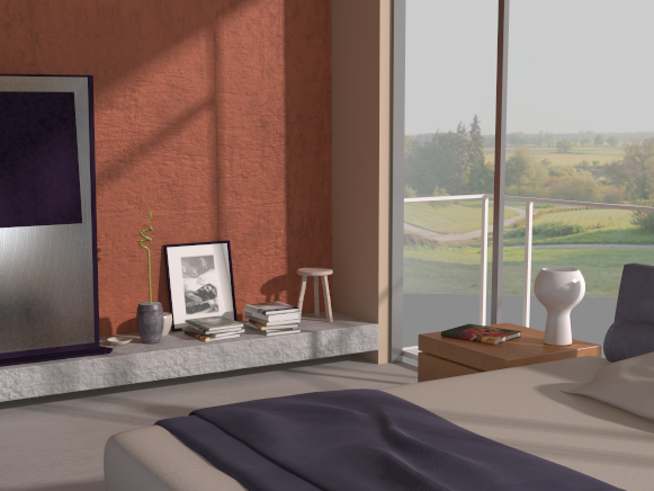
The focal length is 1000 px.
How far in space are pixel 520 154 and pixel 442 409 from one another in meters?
20.0

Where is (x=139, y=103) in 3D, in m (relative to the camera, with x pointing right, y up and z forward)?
(-1.16, 0.88, 6.17)

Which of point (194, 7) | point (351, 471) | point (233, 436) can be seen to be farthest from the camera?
point (194, 7)

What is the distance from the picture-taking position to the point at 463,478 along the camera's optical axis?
8.89 ft

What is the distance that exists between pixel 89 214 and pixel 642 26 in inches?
750

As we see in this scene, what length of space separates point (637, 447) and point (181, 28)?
13.7 ft

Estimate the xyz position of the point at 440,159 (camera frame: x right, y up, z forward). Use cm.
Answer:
(260, 197, 2318)

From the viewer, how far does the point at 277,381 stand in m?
6.15

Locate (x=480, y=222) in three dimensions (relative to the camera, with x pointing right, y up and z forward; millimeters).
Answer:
(3515, 521, 23214)

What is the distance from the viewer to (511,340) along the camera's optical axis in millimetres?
4652

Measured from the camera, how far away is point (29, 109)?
5.44 m

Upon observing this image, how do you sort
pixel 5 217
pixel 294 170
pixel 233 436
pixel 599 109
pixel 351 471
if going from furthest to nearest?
pixel 599 109, pixel 294 170, pixel 5 217, pixel 233 436, pixel 351 471

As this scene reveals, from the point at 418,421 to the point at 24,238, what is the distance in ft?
9.85

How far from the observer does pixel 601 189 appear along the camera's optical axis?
895 inches

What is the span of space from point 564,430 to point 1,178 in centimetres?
344

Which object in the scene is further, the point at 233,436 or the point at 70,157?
the point at 70,157

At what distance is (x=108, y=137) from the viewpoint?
20.0 feet

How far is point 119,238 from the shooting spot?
6.19 metres

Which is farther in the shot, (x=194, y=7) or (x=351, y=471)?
(x=194, y=7)

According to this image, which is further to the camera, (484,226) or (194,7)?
(484,226)

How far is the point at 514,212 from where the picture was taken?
23063 mm

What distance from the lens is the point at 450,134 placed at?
23084 millimetres

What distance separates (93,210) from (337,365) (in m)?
1.94
